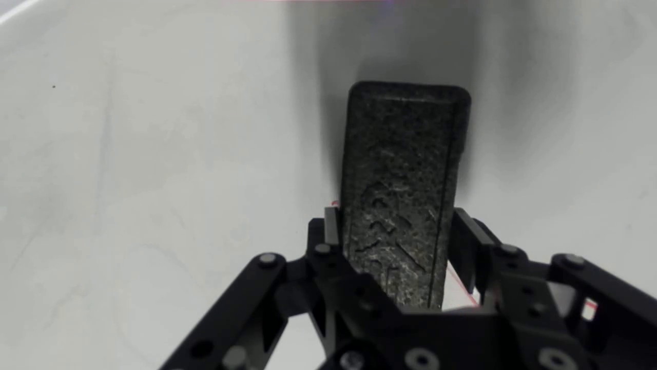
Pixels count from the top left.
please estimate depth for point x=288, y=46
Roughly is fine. 189 millimetres.
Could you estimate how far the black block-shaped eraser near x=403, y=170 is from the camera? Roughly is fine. 152 millimetres.
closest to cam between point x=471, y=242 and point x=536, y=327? Point x=536, y=327.
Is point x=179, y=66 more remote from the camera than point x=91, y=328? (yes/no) No.
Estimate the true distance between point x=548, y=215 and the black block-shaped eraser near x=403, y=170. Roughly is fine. 96 millimetres.
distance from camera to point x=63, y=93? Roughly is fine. 209 millimetres.
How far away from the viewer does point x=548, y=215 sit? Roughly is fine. 188 millimetres.
